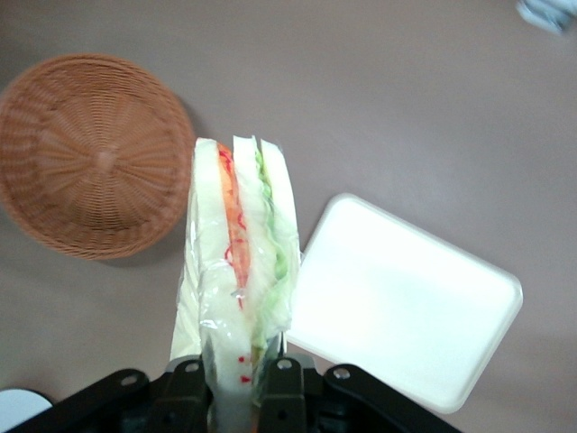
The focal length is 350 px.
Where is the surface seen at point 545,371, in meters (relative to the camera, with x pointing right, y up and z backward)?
(0.460, -0.271, -0.628)

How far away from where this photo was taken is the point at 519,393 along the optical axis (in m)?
0.631

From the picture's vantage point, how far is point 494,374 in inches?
24.61

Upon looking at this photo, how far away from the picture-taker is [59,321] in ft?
1.899

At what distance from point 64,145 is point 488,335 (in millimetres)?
770

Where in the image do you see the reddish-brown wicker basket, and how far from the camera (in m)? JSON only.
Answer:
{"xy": [96, 153], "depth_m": 0.538}

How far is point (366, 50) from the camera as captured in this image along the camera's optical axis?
55.3cm

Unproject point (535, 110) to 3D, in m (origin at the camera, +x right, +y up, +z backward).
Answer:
(0.406, 0.183, -0.576)

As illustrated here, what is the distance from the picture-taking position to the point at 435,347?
61.2 cm

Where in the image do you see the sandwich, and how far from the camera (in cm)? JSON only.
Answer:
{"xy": [239, 271], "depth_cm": 12.9}

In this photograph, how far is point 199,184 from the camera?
0.146 metres

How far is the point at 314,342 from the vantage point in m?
0.602

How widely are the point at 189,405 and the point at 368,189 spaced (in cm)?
52.2

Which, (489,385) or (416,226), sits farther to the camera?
(489,385)

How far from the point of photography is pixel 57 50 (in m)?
0.532

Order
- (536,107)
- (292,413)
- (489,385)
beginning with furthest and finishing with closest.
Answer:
(489,385), (536,107), (292,413)

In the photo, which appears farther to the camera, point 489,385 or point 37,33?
point 489,385

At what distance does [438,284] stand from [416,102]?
308 millimetres

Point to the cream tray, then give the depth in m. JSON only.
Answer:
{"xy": [407, 302], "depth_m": 0.600}

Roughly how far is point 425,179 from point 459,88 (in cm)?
15.6
